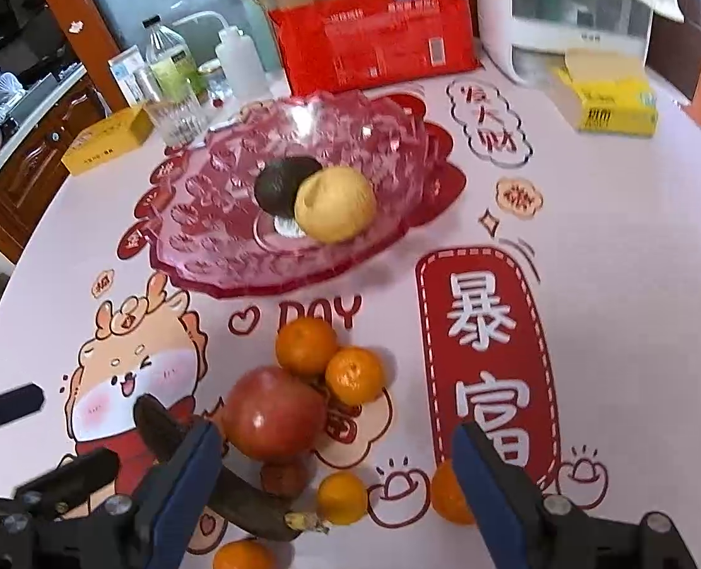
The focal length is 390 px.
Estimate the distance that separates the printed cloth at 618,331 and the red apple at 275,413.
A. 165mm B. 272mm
B

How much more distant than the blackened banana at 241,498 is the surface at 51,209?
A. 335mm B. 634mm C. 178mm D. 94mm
A

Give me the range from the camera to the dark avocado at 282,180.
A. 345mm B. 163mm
A

